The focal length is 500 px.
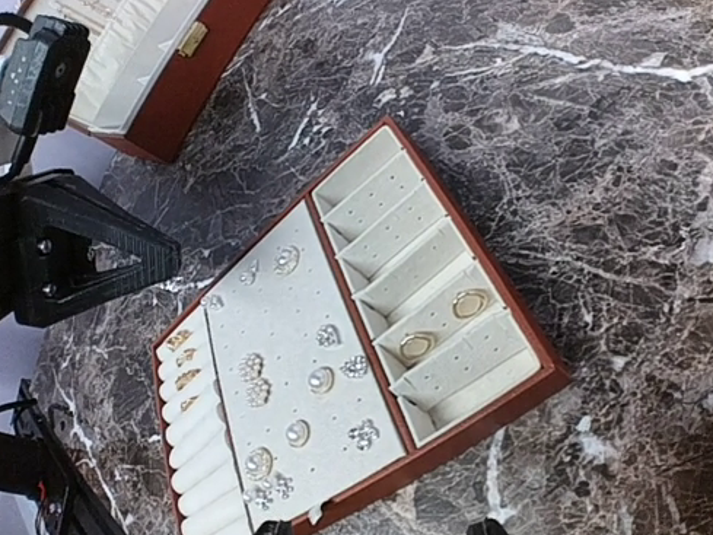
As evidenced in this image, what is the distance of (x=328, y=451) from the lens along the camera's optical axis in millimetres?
191

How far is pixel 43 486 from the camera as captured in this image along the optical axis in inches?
15.74

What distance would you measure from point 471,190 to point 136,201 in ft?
1.302

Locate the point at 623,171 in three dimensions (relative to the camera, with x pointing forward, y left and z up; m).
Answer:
(0.179, -0.107, 0.040)

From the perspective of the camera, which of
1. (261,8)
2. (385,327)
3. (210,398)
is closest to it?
(385,327)

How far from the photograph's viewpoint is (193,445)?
24.9 centimetres

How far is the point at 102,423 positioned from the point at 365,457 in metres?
0.304

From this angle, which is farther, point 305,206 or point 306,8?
point 306,8

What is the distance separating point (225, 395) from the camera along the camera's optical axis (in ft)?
0.801

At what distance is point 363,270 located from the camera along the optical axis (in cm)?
23.0

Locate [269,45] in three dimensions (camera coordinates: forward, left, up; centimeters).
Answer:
(43.0, 8.2, 20.6)

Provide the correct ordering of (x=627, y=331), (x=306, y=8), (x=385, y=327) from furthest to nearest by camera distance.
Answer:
(x=306, y=8) > (x=385, y=327) > (x=627, y=331)

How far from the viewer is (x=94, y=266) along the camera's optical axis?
0.240m

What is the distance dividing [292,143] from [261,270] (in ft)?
0.368

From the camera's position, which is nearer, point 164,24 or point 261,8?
point 261,8

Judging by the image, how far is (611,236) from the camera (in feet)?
0.569

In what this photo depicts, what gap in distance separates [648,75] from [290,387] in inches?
8.40

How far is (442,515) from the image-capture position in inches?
6.87

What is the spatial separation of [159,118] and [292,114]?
0.175 metres

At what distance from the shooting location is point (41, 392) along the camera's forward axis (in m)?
0.515

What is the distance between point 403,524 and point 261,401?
8.6 centimetres

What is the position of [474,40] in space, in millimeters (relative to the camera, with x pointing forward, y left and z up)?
(261, -66, 131)
